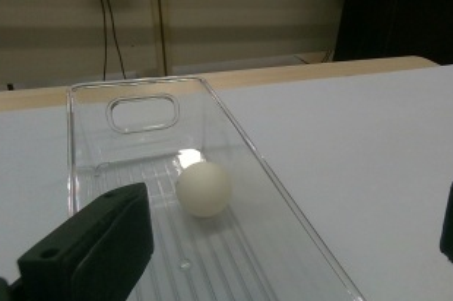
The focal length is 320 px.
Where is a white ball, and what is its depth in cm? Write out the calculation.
Location: (203, 181)
Edges: (176, 189), (230, 189)
Apparent size = 230 − 176 = 54 px
Physical size ≈ 4.0 cm
Distance = focal length × physical size / apparent size = 320 × 4.0 / 54 = 23.7 cm
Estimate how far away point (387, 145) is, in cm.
35.3
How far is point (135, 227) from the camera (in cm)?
8.0
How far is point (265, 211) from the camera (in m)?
0.26
